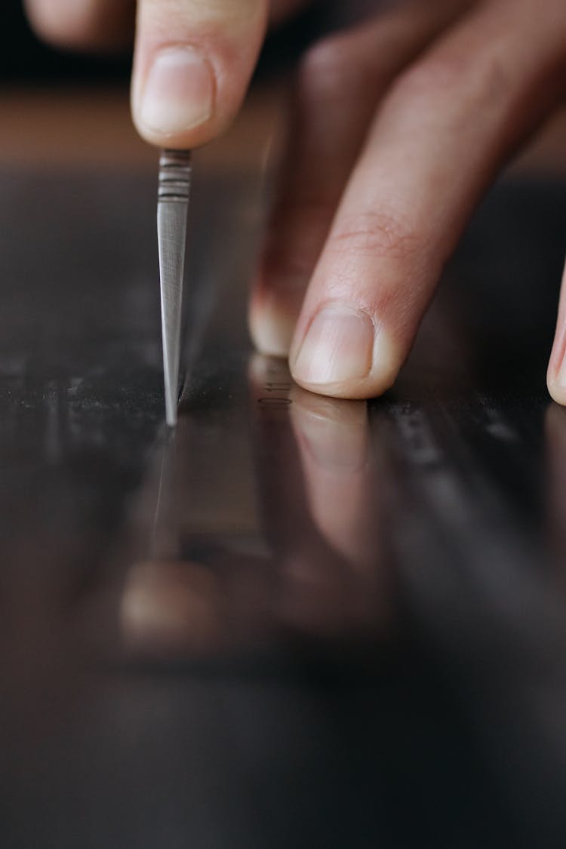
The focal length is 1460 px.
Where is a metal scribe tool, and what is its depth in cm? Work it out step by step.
Location: (172, 259)
Opposite edges: (170, 426), (175, 150)
Apparent size = √((175 − 170)² + (426 − 150)²) = 276 px
True size ≈ 4.0 cm
Depth = focal length × true size / apparent size = 1460 × 4.0 / 276 = 21.2 cm
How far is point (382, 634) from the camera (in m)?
0.156
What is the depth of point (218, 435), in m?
0.208
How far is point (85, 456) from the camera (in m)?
0.197
